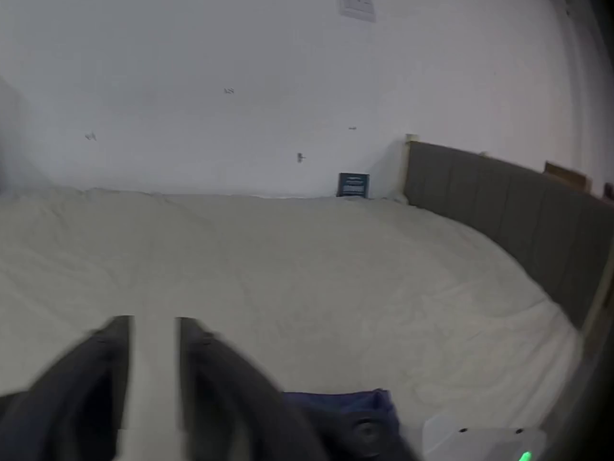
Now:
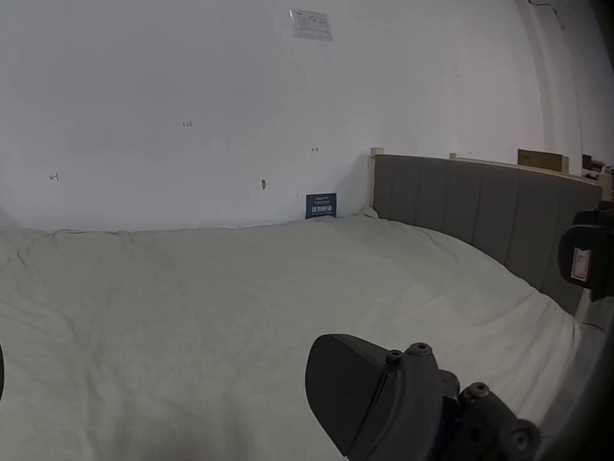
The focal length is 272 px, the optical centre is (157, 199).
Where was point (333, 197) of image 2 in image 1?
[365, 177]
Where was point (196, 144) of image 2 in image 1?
[236, 112]
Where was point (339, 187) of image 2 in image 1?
[372, 169]
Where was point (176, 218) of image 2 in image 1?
[210, 183]
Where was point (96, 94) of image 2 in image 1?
[137, 56]
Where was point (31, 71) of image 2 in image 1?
[70, 31]
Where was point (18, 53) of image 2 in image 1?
[57, 13]
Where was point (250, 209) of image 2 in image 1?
[284, 182]
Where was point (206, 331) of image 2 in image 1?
[247, 290]
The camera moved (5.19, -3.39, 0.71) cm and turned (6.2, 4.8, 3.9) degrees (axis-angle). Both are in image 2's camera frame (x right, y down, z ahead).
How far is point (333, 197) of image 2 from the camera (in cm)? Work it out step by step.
In image 1: (365, 177)
Lens distortion: too large to triangulate
Depth ≈ 116.8 cm
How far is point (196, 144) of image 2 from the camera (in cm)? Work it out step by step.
In image 1: (236, 112)
Lens distortion: small
Corrected for the turn = (236, 112) rotated by (-6.2, -4.8, -3.9) degrees = (205, 141)
Shift in x = 205 - 196 = 9 px, too small to triangulate
Depth ≈ 117.5 cm
